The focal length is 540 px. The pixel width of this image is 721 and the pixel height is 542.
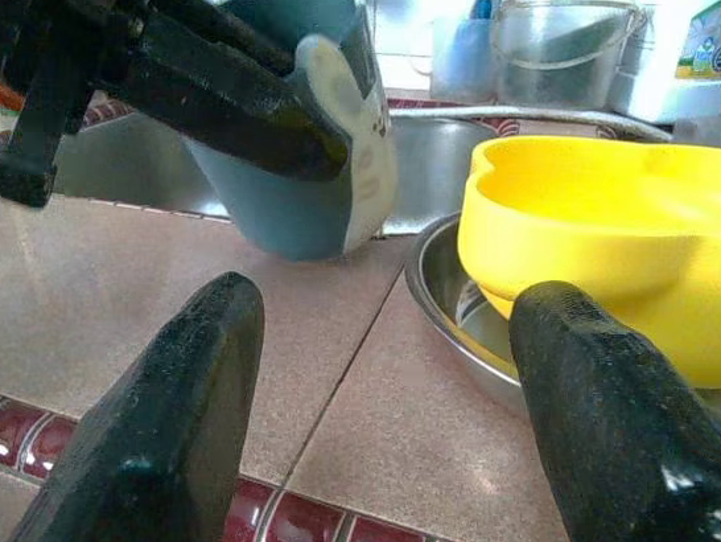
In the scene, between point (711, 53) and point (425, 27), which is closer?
point (711, 53)

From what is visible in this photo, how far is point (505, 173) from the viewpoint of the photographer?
0.626 ft

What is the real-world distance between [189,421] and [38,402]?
14.4cm

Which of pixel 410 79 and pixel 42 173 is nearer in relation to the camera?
pixel 42 173

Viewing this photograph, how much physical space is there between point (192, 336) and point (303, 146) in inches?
3.70

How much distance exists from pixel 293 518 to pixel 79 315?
134 millimetres

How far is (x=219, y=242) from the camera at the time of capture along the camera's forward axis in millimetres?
275

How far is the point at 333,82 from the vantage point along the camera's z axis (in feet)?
0.55

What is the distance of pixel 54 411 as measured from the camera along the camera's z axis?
169 mm

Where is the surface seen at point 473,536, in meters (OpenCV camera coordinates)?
(0.028, 0.066, 0.135)

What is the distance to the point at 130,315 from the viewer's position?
0.710 ft

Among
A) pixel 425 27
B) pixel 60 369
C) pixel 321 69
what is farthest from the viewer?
pixel 425 27

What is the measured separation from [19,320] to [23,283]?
0.03 m

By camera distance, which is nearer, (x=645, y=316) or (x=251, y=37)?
(x=645, y=316)

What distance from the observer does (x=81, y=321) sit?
0.21 metres

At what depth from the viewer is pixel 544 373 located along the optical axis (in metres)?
0.09

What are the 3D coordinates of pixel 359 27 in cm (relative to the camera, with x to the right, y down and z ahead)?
(0.0, -8.1, 17.8)

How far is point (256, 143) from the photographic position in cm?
14.8

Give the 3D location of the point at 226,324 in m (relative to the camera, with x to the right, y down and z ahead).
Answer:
(-0.020, 0.008, 0.080)

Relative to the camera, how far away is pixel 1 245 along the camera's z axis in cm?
27.4

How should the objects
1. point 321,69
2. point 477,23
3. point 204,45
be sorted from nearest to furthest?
point 204,45
point 321,69
point 477,23

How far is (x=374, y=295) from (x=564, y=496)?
155mm

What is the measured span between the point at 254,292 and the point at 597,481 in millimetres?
62
